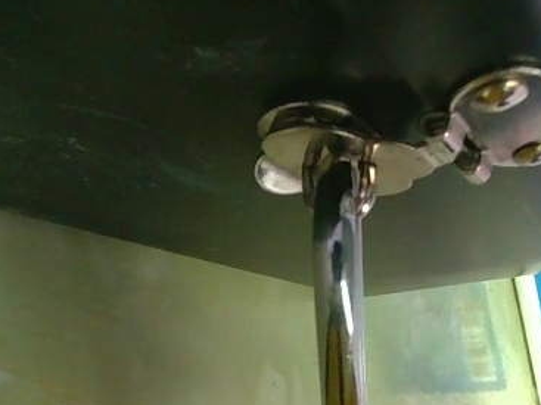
From the camera, how far is the hasp located at (364, 149) in m? Roughly is fine.
Answer: 0.07 meters, roughly.
what depth is the padlock located at (347, 392) at
In m, please. Roughly is fine.
Answer: 0.07 meters, roughly.
how far away is the point at (170, 402) from the camera in this shot
In m, please. Roughly is fine.
Answer: Estimated at 0.12 meters.
Which lies at the greater depth: the point at (310, 99) or the point at (84, 343)?
Answer: The point at (84, 343) is the more distant one.
Report the depth value at the point at (196, 177). In m, please. Roughly is fine.
Answer: Around 0.09 meters.
Depth estimate for the point at (21, 339), please. In m, please. Roughly is fine.
Answer: Roughly 0.10 meters.
I'd like the distance from the camera to the point at (400, 148). In m, please. Roughly is fine.
Answer: It's 0.07 meters away.
